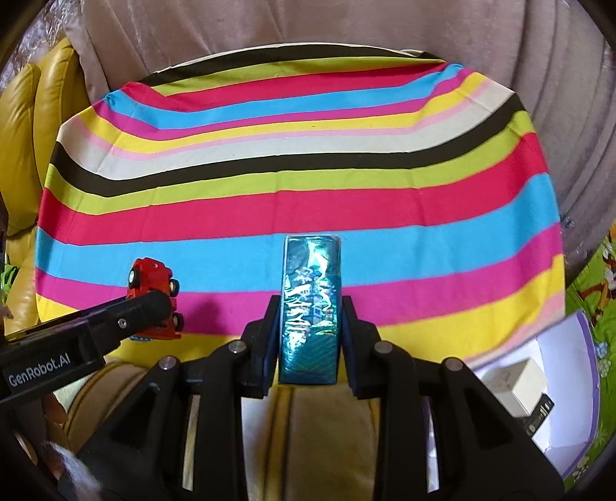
1. Which is the far one, the shiny teal foil-wrapped box at column 311, row 305 or the multicoloured striped cloth at column 293, row 185? Tell me briefly.
the multicoloured striped cloth
2. Distance of the spot at column 431, row 155 from the lens? Tell me briefly.
12.6 inches or so.
3. 30 inches — is the spot at column 408, row 176 closer than that to the camera?
yep
